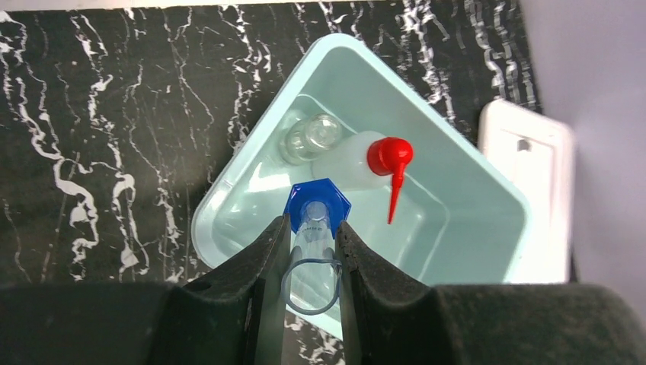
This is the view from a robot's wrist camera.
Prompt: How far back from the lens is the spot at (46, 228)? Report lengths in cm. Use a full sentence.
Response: From the lens, the spot at (46, 228) is about 30.4 centimeters away.

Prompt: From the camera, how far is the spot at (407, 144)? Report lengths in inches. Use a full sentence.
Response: The spot at (407, 144) lies at roughly 11.1 inches from the camera.

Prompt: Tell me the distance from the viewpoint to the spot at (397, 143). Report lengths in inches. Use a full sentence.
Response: The distance from the camera to the spot at (397, 143) is 11.0 inches.

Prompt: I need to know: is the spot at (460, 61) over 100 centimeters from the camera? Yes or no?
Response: no

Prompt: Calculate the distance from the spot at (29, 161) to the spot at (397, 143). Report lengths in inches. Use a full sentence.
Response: The spot at (29, 161) and the spot at (397, 143) are 13.3 inches apart.

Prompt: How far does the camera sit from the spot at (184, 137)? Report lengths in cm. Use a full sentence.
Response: The distance from the camera to the spot at (184, 137) is 35.5 centimeters.

